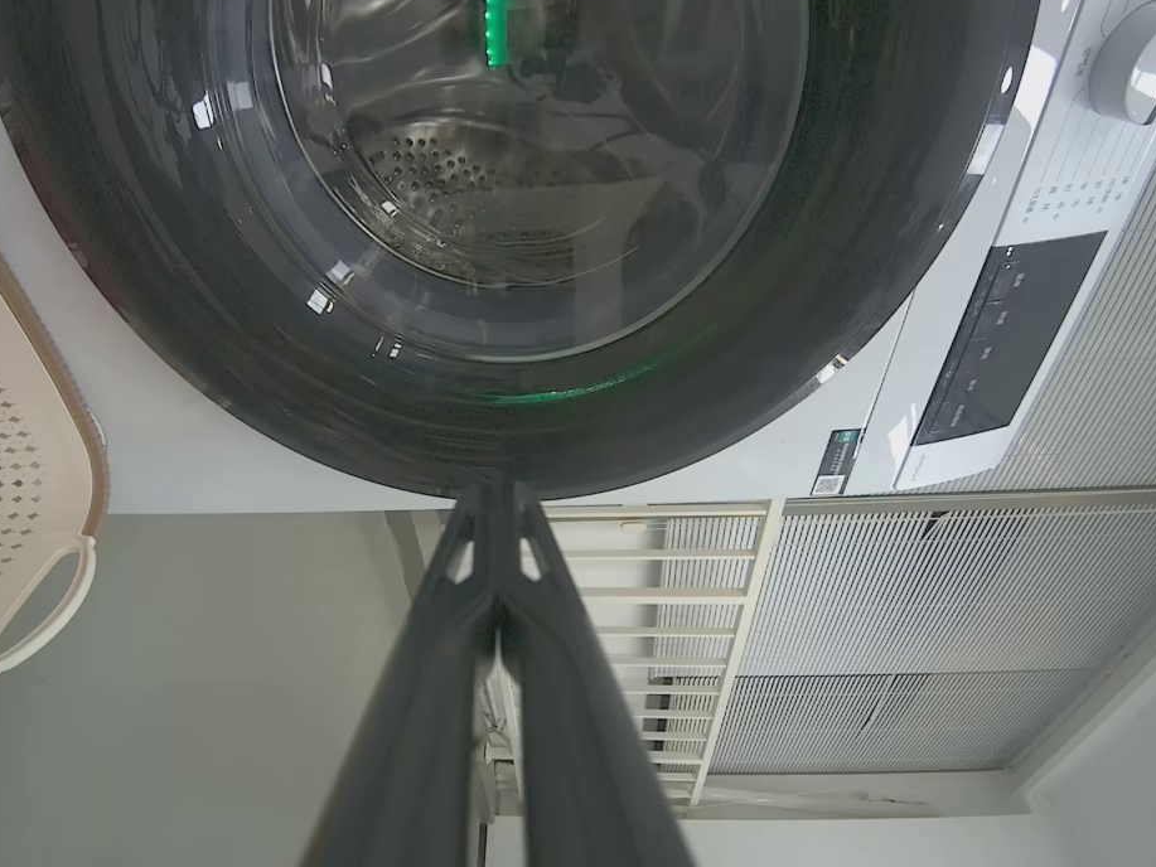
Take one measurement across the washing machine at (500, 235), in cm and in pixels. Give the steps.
True size ≈ 62.4 cm
Endpoints: (61, 235), (1117, 235)
Apparent size = 1117 − 61 = 1056 px
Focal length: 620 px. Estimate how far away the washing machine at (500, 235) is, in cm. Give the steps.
Depth = focal length × true size / apparent size = 620 × 62.4 / 1056 = 36.6 cm
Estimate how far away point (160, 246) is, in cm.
33.8
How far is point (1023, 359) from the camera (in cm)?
42.1
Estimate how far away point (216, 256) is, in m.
0.348
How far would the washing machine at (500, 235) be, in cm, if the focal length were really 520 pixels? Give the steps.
Depth = focal length × true size / apparent size = 520 × 62.4 / 1056 = 30.7 cm
